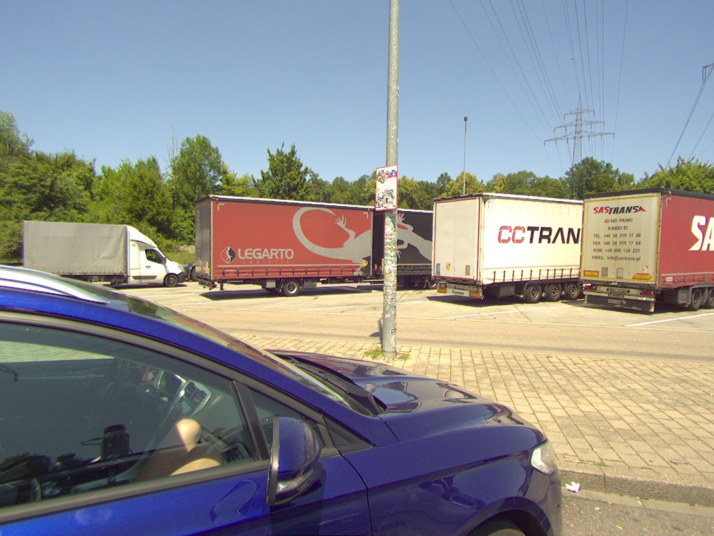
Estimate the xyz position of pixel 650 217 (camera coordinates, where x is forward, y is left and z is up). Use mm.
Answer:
(14696, -9408, 1565)

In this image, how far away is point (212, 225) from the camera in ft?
55.9

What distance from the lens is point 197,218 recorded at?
18410mm

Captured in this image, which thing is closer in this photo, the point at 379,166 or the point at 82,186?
the point at 379,166

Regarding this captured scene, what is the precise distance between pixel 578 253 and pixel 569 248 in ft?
7.45

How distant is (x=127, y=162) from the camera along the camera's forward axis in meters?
43.8

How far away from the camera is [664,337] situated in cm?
1009

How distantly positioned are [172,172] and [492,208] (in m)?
37.1

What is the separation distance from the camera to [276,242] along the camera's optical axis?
61.0ft

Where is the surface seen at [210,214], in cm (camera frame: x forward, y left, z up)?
(1693, 577, 203)

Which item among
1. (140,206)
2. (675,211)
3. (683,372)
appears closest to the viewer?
(683,372)

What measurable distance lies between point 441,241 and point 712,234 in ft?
32.4

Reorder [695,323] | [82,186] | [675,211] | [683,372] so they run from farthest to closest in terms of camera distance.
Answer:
1. [82,186]
2. [675,211]
3. [695,323]
4. [683,372]

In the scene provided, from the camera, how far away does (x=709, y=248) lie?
17.1 meters

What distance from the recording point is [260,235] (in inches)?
714

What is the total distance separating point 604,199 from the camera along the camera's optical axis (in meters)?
16.0

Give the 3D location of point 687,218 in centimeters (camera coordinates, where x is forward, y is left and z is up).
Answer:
(1600, -1148, 165)

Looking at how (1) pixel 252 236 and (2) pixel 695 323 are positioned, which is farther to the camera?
(1) pixel 252 236

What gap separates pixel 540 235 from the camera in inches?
712

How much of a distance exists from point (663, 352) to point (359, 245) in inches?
557

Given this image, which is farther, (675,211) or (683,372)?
(675,211)

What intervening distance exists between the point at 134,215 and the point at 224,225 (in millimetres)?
23129

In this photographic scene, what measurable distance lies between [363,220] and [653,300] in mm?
12350
